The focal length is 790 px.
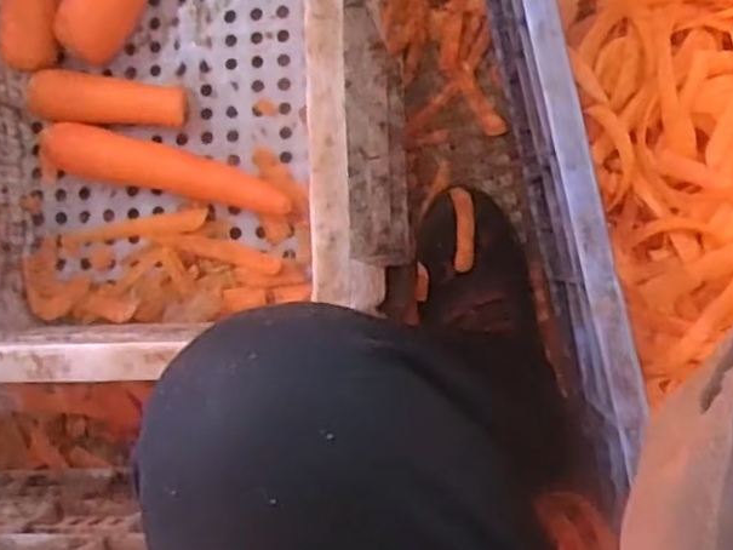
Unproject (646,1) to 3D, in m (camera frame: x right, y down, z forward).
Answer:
(0.202, -0.197, 0.574)

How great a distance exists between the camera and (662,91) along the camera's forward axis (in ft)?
1.85

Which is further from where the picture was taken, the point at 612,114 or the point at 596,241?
the point at 612,114

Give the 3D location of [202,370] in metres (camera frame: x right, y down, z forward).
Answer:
(-0.051, 0.030, 0.248)

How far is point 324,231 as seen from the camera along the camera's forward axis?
0.37m

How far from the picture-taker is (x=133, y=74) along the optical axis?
655 mm

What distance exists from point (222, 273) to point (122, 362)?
0.26 m

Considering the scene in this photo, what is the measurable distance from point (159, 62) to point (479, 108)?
0.27 m

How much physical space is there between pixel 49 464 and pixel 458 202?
0.40m

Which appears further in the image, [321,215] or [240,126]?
[240,126]

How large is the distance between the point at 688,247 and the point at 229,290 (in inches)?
13.69

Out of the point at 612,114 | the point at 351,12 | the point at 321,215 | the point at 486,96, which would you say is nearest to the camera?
the point at 321,215

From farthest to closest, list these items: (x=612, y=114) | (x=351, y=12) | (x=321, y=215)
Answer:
(x=612, y=114)
(x=351, y=12)
(x=321, y=215)

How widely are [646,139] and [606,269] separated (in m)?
0.24

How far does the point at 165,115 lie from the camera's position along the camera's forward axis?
646mm

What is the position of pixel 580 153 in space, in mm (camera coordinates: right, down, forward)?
(101, -58, 376)

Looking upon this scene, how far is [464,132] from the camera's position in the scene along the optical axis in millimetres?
644

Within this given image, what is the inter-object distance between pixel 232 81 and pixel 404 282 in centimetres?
21.6

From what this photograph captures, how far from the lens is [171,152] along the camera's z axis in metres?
0.65

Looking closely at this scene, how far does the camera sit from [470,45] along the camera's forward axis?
2.098ft

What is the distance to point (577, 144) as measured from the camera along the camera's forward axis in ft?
1.24

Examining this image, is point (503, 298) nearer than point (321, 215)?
No

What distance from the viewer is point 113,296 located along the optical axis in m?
0.64
